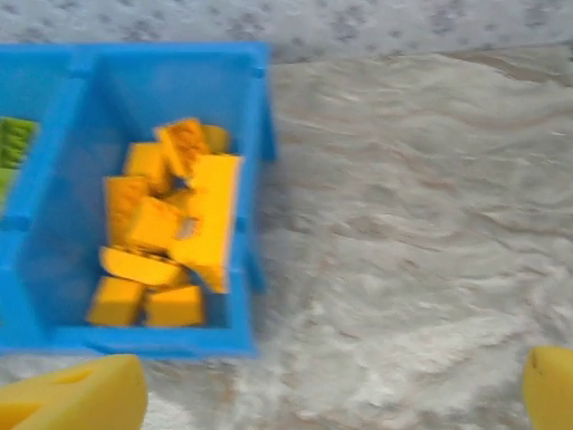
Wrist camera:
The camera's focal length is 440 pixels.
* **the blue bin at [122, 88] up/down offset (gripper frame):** up: 3 millimeters
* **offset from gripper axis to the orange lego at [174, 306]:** left: 122 millimeters, down: 146 millimeters
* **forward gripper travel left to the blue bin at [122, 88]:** 319 millimeters
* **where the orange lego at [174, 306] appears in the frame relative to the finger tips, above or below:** above
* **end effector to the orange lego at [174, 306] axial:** 207 millimeters
